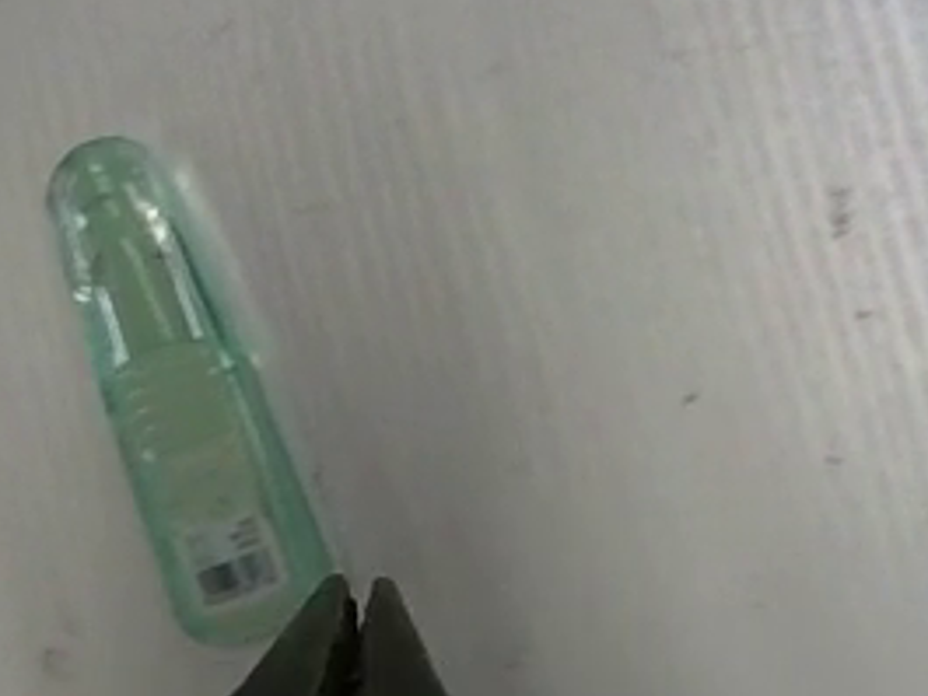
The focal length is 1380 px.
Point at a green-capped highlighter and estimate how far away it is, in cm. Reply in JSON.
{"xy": [222, 501], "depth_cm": 22.2}
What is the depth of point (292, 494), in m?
0.226
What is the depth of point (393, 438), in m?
0.229
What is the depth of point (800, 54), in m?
0.212
